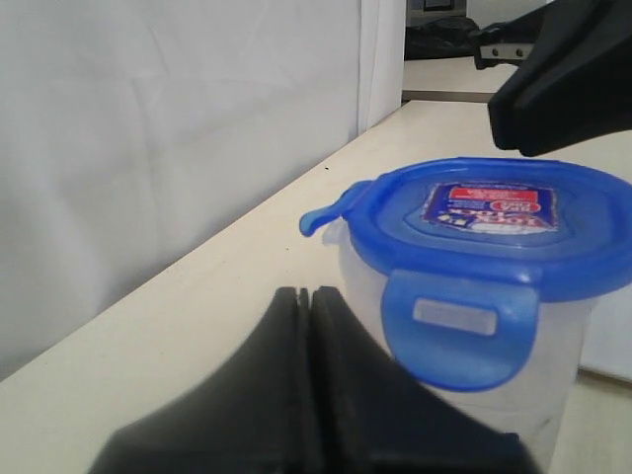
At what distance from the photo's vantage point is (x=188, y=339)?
1.294 ft

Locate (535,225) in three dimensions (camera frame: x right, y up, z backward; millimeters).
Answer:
(58, -3, -130)

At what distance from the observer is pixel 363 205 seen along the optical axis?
149 mm

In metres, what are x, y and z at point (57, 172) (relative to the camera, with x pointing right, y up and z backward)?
(-0.203, 0.033, -0.387)

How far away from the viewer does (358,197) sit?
0.158m

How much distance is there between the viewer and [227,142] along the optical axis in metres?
0.571

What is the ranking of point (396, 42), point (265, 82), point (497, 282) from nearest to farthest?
1. point (497, 282)
2. point (265, 82)
3. point (396, 42)

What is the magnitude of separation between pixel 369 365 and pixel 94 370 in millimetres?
351

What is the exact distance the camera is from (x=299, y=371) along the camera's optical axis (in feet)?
0.255

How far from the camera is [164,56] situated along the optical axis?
0.465 metres

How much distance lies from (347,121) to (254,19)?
1.040 ft

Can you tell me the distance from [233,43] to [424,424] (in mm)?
548

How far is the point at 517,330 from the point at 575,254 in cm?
2.8

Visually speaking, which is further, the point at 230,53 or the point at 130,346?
the point at 230,53

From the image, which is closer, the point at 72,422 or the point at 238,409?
the point at 238,409

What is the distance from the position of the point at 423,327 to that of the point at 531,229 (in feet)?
0.138

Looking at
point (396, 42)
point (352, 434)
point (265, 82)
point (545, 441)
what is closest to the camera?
point (352, 434)

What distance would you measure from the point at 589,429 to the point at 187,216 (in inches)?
15.88

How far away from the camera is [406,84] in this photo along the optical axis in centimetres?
130.5

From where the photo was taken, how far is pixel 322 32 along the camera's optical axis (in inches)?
28.77

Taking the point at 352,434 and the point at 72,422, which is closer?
the point at 352,434

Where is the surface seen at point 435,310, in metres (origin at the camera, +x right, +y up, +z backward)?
(0.027, -0.022, -0.110)

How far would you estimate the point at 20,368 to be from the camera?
37.7 centimetres
